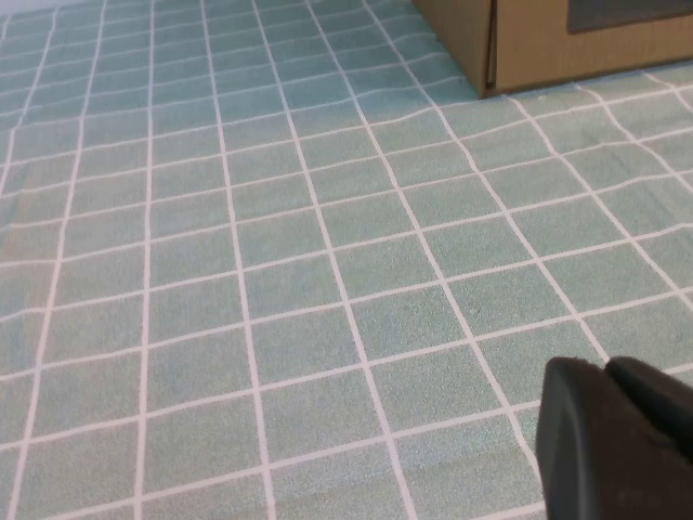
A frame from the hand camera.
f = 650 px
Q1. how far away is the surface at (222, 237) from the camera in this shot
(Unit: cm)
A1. Roughly 35.6 centimetres.

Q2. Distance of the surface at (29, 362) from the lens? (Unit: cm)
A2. It's 30.1 centimetres away.

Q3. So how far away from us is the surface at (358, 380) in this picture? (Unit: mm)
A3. About 274 millimetres from the camera.

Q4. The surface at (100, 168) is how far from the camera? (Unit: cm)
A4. It's about 42.3 centimetres away.

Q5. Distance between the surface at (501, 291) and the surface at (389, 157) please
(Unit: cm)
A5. They're about 13.1 centimetres apart.

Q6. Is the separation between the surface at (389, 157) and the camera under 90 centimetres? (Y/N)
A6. Y

